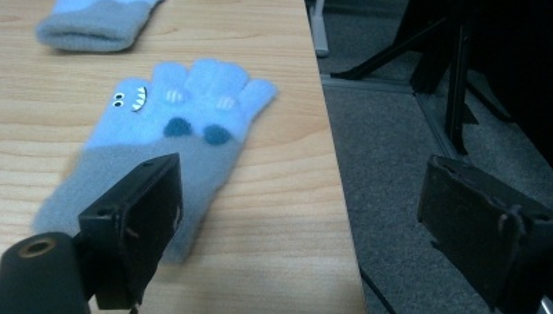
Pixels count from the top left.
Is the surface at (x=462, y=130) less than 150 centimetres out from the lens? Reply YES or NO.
YES

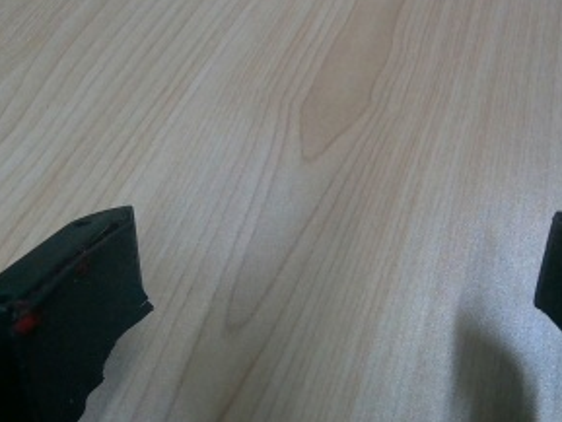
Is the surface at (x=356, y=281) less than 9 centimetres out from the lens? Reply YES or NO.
NO

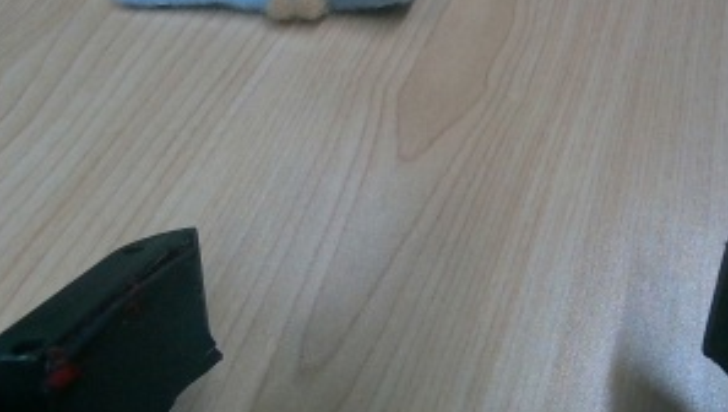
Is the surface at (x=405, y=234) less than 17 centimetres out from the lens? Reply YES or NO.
YES

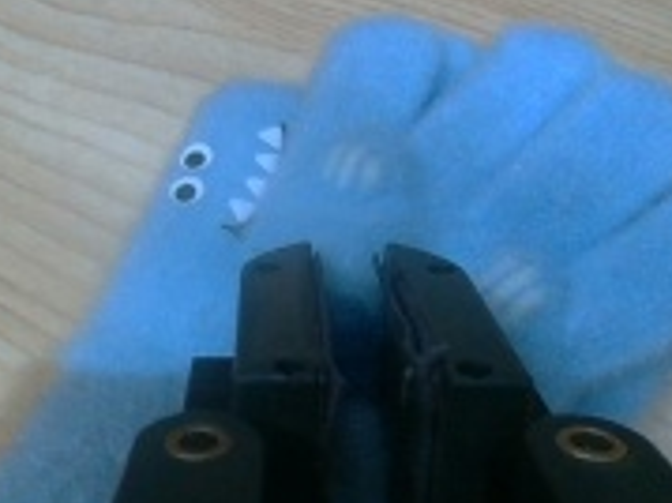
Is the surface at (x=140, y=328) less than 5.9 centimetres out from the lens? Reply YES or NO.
NO

